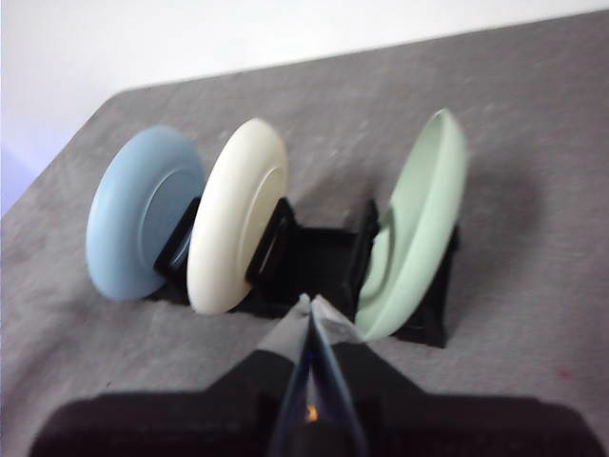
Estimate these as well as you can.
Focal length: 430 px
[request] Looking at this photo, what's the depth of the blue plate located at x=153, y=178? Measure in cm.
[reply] 42.7
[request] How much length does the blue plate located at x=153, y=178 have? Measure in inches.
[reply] 7.2
